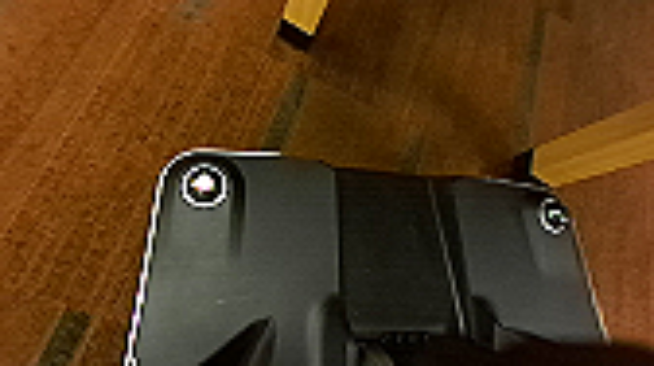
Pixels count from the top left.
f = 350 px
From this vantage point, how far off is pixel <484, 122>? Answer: About 990 mm.
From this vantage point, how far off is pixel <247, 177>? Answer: About 453 mm.
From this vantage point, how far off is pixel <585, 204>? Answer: About 1032 mm.
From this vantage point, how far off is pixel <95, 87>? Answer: About 709 mm.
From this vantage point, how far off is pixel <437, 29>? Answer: About 1027 mm.
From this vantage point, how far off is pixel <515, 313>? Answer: About 496 mm.
